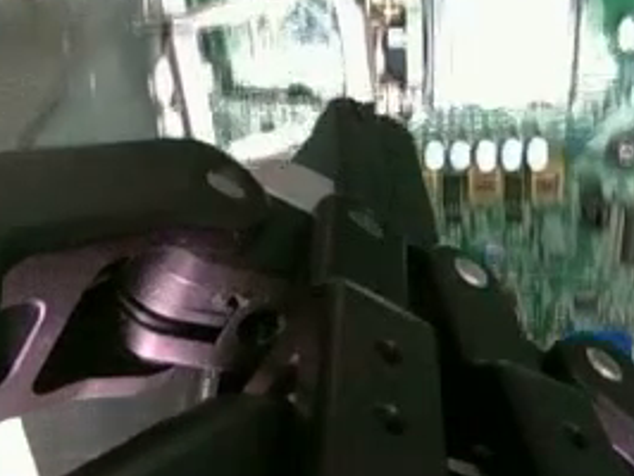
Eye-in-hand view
Operator: Does the surface at (70,105) lie farther from the camera than the surface at (377,184)?
Robot: Yes.
Operator: Say how far the surface at (67,124) is from the surface at (184,24).
Robot: 7.6 cm.
Operator: dist the surface at (377,184) to the surface at (151,355)?
Robot: 4.7 cm.
